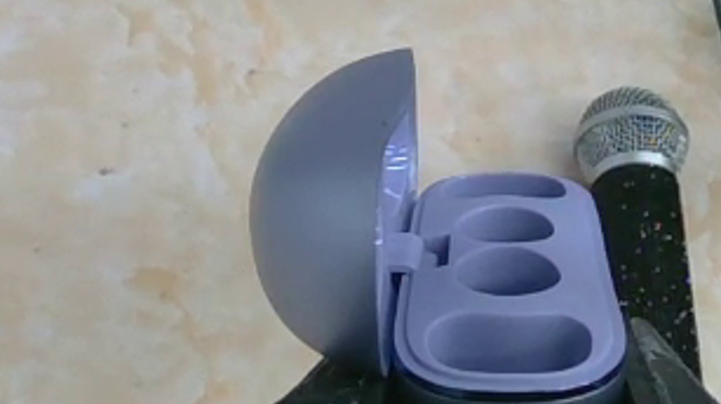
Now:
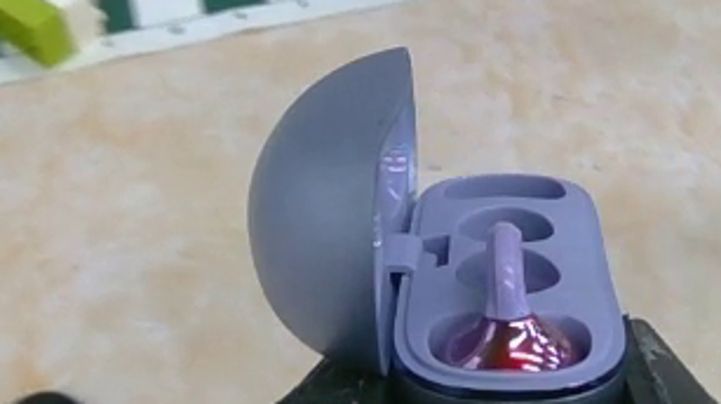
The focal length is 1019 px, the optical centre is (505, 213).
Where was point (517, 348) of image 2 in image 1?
moved
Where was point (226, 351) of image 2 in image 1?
out of view
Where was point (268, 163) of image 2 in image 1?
moved
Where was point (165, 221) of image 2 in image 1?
out of view
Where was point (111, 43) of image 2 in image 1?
out of view
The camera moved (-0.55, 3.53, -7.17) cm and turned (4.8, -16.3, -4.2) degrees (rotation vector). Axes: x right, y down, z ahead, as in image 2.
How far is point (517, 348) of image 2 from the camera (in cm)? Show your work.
In image 1: it moved, so can't triangulate
Depth ≈ 11.4 cm
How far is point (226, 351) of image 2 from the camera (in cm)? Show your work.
In image 1: out of view, so can't triangulate
Depth ≈ 45.6 cm
